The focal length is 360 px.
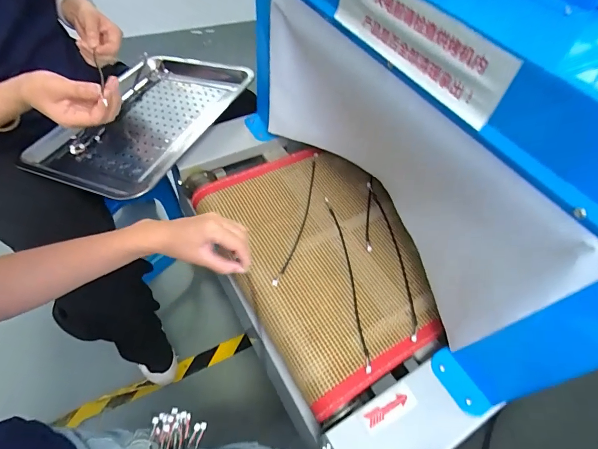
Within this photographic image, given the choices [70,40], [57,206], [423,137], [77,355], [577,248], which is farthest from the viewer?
[77,355]

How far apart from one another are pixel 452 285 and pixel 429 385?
0.408 ft

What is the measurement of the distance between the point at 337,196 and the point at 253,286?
0.712ft

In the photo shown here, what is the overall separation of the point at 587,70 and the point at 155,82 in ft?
2.475

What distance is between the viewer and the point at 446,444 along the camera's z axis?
1.315 ft

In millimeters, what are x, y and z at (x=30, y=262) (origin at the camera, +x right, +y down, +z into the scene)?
(-285, 40, 382)

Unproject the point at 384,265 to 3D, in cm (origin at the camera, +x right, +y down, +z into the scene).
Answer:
(13.1, 6.3, 54.9)

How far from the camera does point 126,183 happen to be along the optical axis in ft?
1.894

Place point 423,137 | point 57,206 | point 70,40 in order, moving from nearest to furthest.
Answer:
point 423,137, point 57,206, point 70,40

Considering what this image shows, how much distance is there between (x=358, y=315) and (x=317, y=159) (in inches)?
11.91

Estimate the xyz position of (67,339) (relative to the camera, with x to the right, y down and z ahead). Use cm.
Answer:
(-58.7, 29.2, 91.3)

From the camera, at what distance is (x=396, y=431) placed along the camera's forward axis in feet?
1.318

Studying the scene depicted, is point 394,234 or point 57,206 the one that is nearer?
point 394,234

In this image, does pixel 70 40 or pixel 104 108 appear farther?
pixel 70 40

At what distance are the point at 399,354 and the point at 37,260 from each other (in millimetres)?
435

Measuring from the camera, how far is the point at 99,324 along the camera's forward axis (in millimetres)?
591

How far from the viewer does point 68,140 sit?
0.668 meters

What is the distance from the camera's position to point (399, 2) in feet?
1.085

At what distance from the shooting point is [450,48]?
0.304m

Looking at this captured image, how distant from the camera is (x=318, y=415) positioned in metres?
0.430

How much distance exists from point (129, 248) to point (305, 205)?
0.289 m

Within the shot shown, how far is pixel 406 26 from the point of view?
331 millimetres

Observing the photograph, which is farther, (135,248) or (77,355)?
(77,355)
